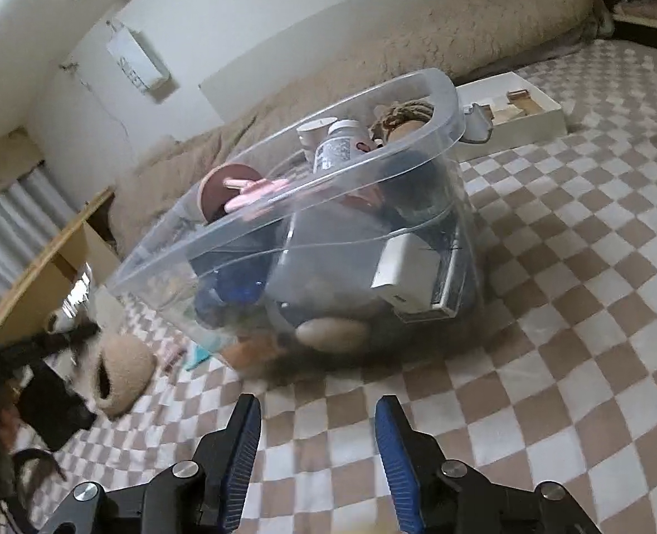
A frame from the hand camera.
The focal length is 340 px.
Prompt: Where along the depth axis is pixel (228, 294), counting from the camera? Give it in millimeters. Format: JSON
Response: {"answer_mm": 287}

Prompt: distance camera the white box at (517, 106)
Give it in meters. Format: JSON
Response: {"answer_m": 0.54}

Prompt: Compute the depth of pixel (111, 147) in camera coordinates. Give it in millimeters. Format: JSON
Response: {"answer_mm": 1159}

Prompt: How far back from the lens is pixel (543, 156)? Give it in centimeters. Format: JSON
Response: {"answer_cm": 41}

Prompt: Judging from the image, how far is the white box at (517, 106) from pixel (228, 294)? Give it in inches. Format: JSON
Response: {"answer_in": 24}

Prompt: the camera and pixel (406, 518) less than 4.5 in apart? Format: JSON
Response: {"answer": true}

